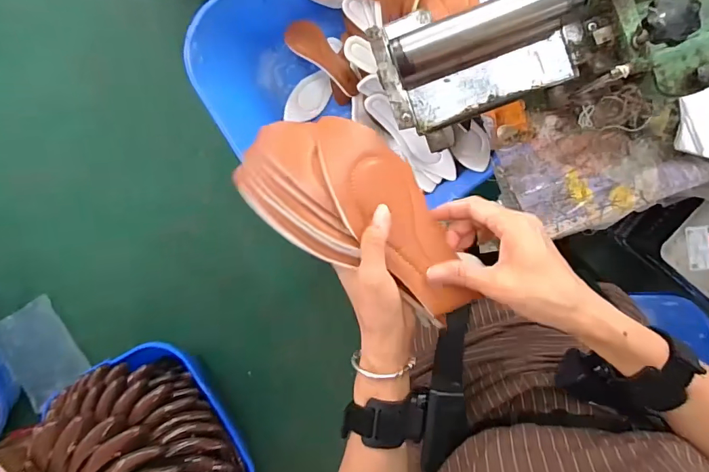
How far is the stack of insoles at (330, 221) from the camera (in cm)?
34.7
